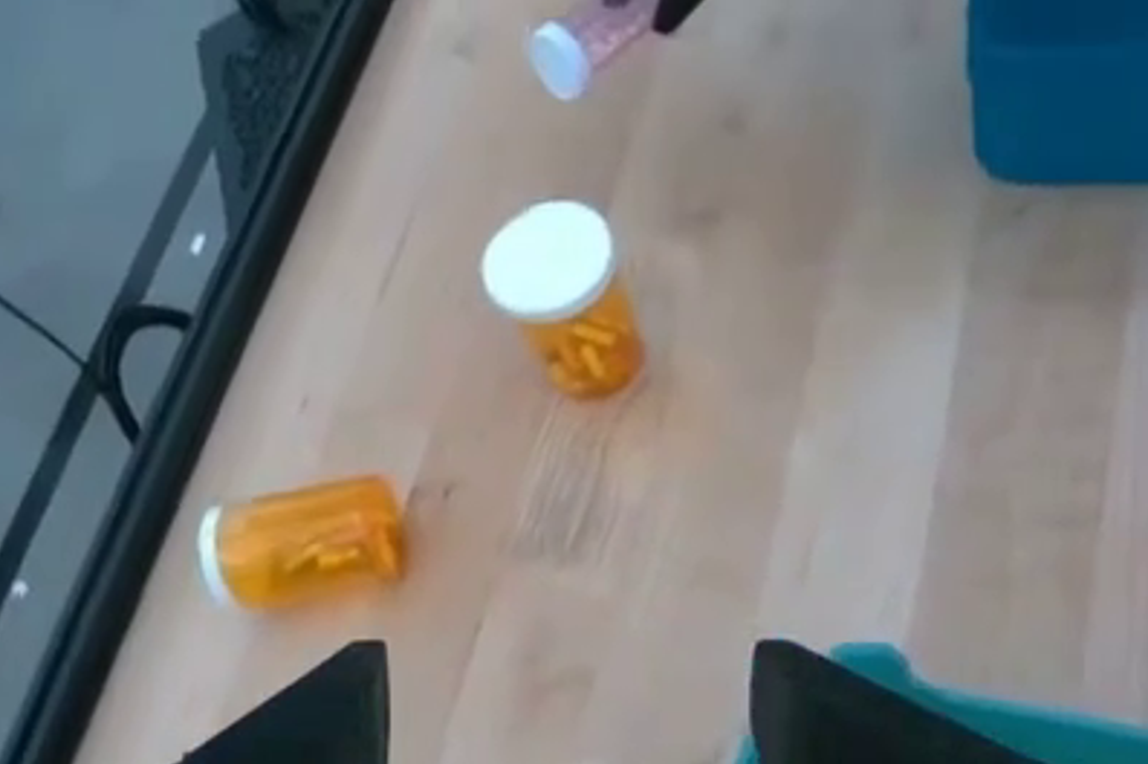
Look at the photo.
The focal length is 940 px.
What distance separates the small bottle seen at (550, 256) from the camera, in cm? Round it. 31cm
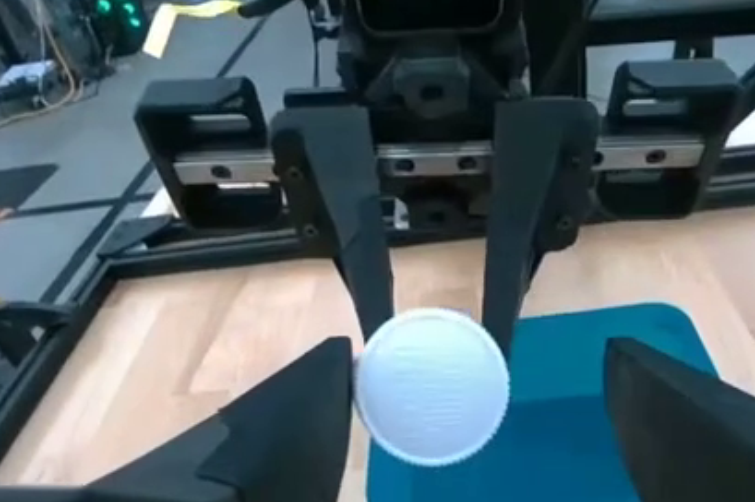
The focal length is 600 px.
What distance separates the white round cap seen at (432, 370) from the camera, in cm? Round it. 10cm
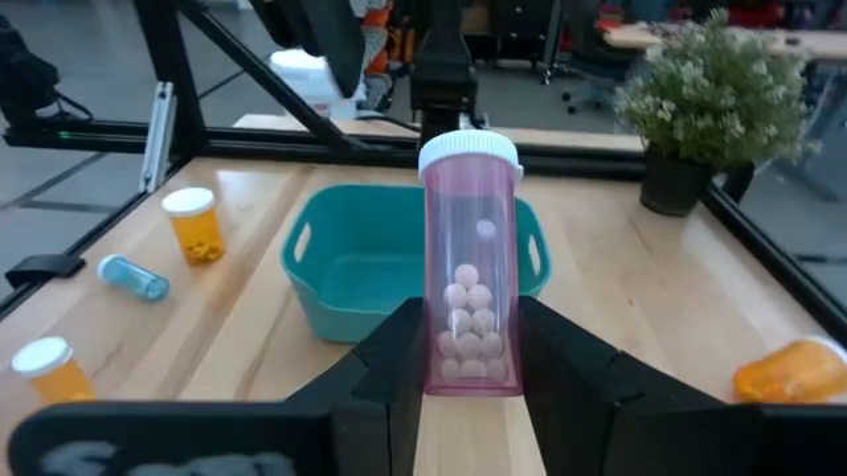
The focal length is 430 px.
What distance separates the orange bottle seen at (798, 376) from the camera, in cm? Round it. 30cm
